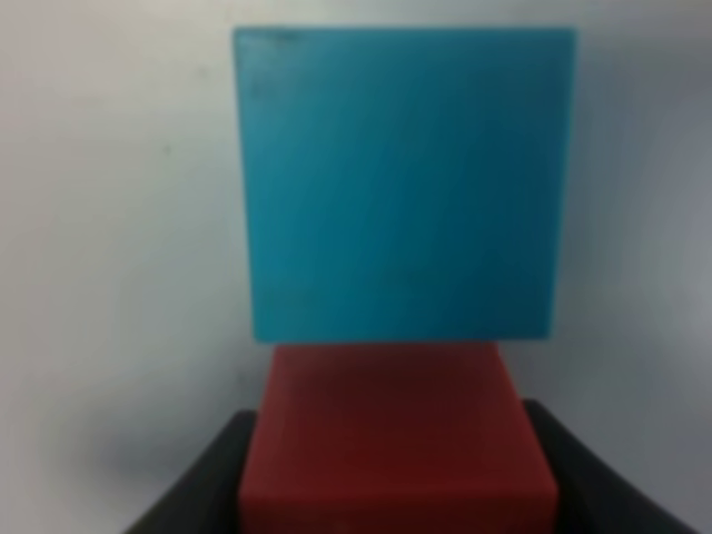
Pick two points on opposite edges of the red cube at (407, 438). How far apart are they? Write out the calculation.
Real size ≈ 4.1 cm
Endpoints: (251, 438), (536, 438)
Size in the image = 536 − 251 = 285 px
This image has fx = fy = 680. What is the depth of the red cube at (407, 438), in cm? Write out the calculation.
Distance from the camera = focal length × real size / size in the image = 680 × 4.1 / 285 = 9.8 cm
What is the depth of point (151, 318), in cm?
13.3
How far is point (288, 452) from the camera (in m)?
0.096
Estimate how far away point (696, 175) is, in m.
0.127
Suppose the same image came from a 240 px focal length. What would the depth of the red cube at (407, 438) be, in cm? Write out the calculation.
Distance from the camera = focal length × real size / size in the image = 240 × 4.1 / 285 = 3.5 cm
